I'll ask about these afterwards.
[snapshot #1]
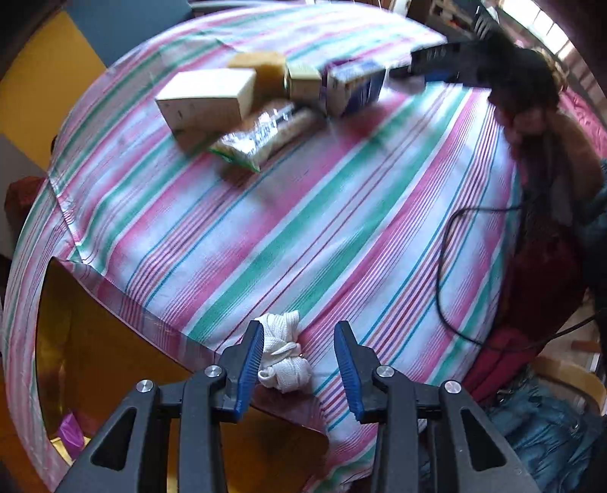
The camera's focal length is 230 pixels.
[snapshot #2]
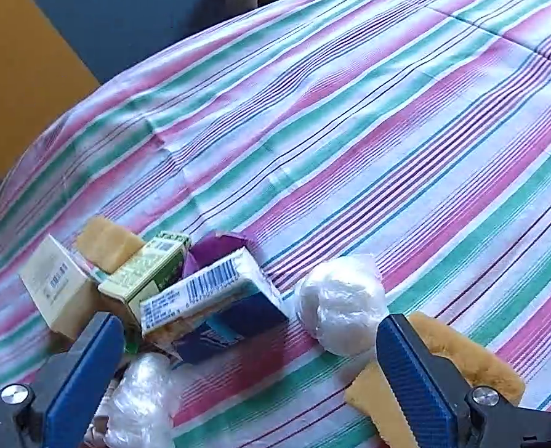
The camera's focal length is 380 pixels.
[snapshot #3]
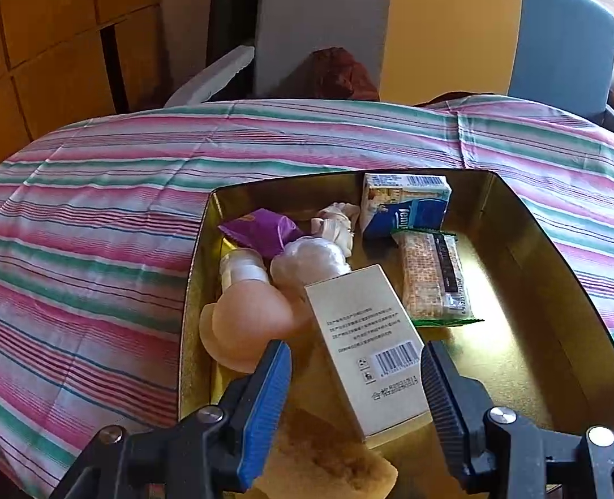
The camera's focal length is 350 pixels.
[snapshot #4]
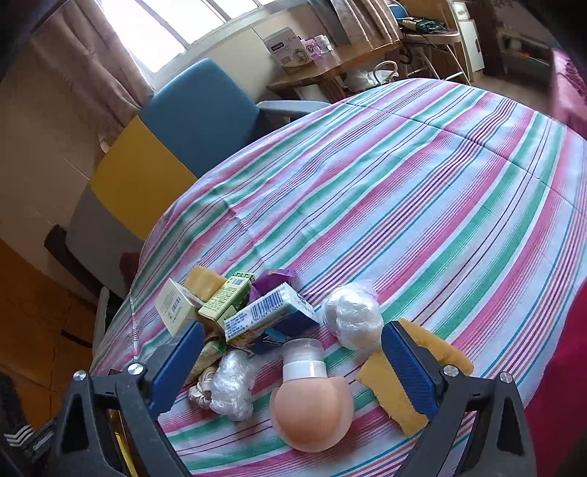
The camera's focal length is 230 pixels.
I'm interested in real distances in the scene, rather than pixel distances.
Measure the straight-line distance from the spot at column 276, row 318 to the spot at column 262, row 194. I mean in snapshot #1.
106 millimetres.
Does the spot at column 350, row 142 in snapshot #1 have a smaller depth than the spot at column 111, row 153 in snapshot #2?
Yes.
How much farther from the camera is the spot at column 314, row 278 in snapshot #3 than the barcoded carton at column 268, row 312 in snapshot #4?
60 millimetres.
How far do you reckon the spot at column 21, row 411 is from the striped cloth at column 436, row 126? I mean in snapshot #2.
293 millimetres.
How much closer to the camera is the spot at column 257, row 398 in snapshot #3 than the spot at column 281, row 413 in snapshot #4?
60 millimetres.
